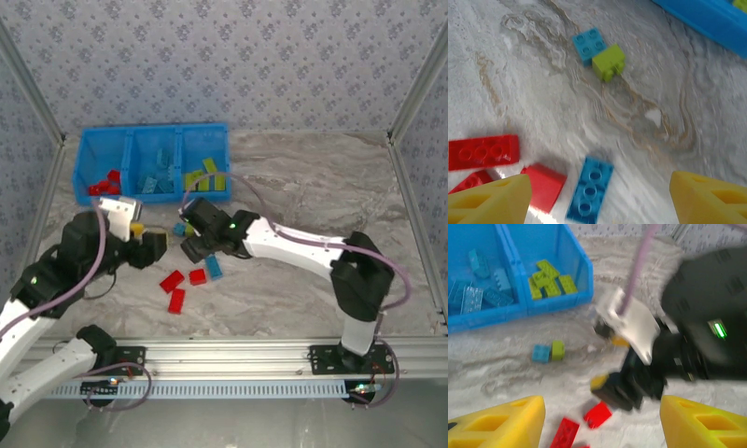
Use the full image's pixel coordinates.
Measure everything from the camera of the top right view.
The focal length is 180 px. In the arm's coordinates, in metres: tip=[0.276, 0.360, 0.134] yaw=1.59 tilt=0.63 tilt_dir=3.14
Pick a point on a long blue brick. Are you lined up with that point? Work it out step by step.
Long blue brick: pixel (589, 189)
Spot straight below the gripper: (598, 164)
Gap right in the image ~ -0.009 m
Gap up in the image ~ -0.024 m
Image right, in the arm's axes = (cos(yaw), sin(yaw)) = (cos(1.59), sin(1.59)) = (-0.019, 1.000)
Image up, in the arm's axes = (-sin(yaw), cos(yaw)) = (-1.000, -0.019)
Move = gap right * image right + gap up * image up = -0.009 * (-0.019, 1.000) + (-0.024) * (-1.000, -0.019) = (0.024, -0.009) m
New position = tip + move = (0.276, 0.360) + (0.024, -0.009) = (0.300, 0.351) m
Length of the move = sqrt(0.024**2 + (-0.009)**2) = 0.026 m
Lined up (within 0.02 m)? 0.026 >= 0.02, so no
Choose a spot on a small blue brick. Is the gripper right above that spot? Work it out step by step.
Small blue brick: pixel (589, 44)
Spot straight below the gripper: (598, 164)
Gap right in the image ~ -0.008 m
Gap up in the image ~ 0.132 m
Image right, in the arm's axes = (cos(yaw), sin(yaw)) = (cos(1.59), sin(1.59)) = (-0.019, 1.000)
Image up, in the arm's axes = (-sin(yaw), cos(yaw)) = (-1.000, -0.019)
Move = gap right * image right + gap up * image up = -0.008 * (-0.019, 1.000) + 0.132 * (-1.000, -0.019) = (-0.132, -0.011) m
New position = tip + move = (0.276, 0.360) + (-0.132, -0.011) = (0.144, 0.349) m
Length of the move = sqrt((-0.132)**2 + (-0.011)**2) = 0.132 m
Lined up (within 0.02 m)? 0.132 >= 0.02, so no
